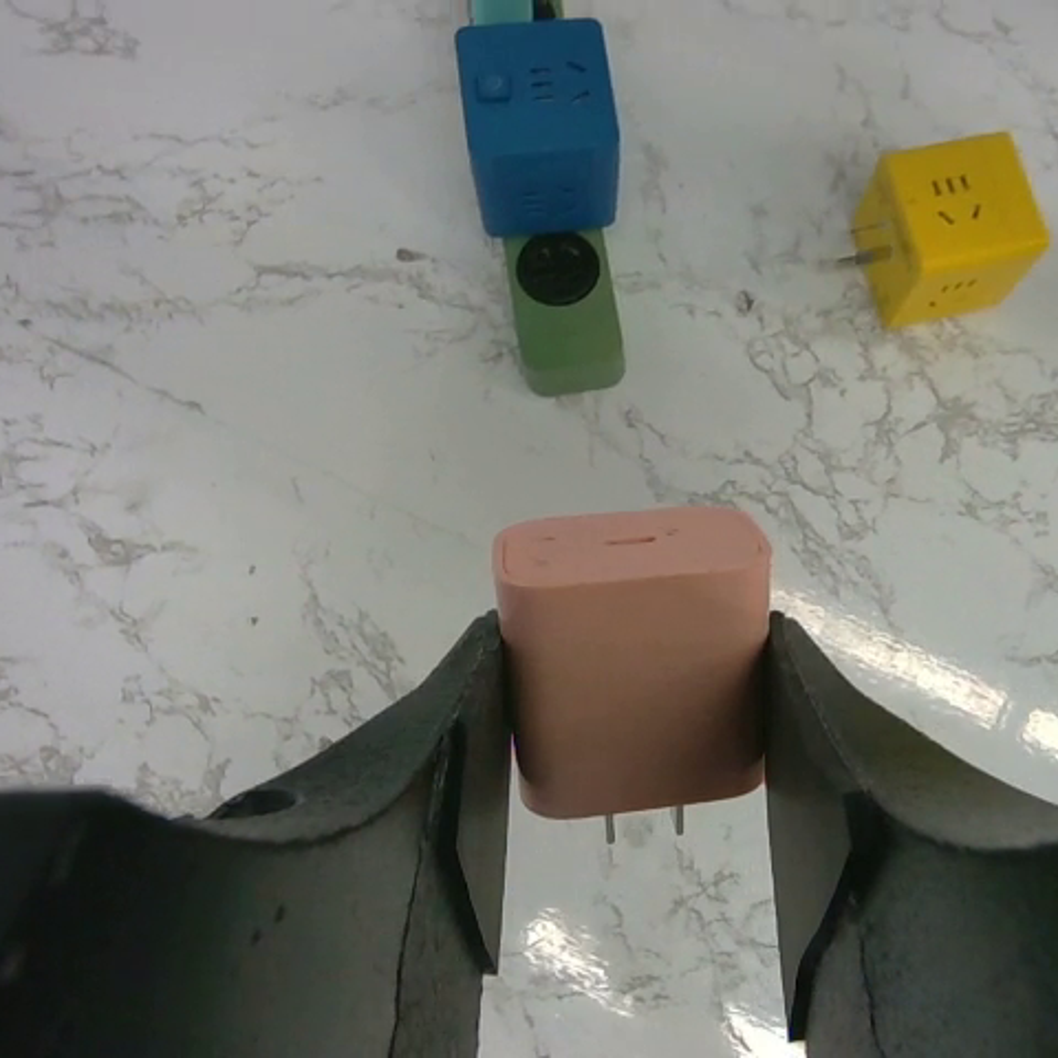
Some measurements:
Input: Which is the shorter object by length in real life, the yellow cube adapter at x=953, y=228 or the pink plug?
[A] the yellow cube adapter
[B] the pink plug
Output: [B]
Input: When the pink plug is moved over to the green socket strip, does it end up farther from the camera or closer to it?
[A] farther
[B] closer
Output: [A]
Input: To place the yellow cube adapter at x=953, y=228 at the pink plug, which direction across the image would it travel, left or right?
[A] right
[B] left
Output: [B]
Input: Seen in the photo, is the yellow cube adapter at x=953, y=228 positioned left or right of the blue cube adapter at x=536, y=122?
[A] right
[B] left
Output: [A]
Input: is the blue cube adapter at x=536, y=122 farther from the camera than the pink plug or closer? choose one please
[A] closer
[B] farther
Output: [B]
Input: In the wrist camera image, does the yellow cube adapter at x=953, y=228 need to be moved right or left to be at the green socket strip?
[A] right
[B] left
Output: [B]
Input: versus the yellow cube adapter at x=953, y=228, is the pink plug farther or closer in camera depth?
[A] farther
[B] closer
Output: [B]
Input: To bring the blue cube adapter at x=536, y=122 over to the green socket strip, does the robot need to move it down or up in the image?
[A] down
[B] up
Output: [A]
